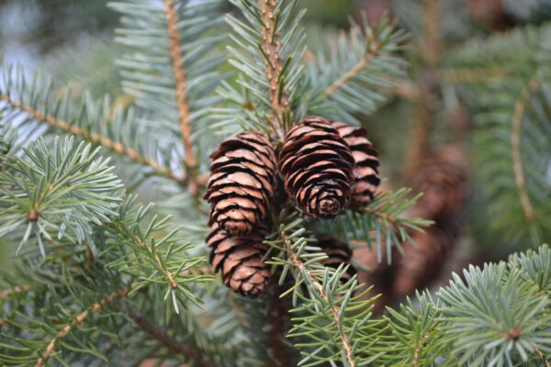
I need the actual distance from the pine cone at (241, 183) to the hanging cone at (317, 168), not the on-screen one. In centimetres, please.
Answer:
3.1 cm
what is distance of the pine cone at (241, 183) to the camera
In centimetres, please.
Answer:
34.1 cm
What's the distance from my viewpoint to the hanging cone at (317, 168)? In centimetres, please.
Answer:
34.3 cm
Tell me the distance from the viewpoint to the spot at (541, 277). In centimetres, please.
Answer:
33.5 cm
Less than 20 cm from the camera: is that where the spot at (163, 273) is?
Answer:
No
Distance of the spot at (223, 166) from camera < 23 cm?
Answer:
No
Report the point-to-point distance between the spot at (251, 261) and the spot at (163, 273). In centimetres, please.
Answer:
3.7 cm
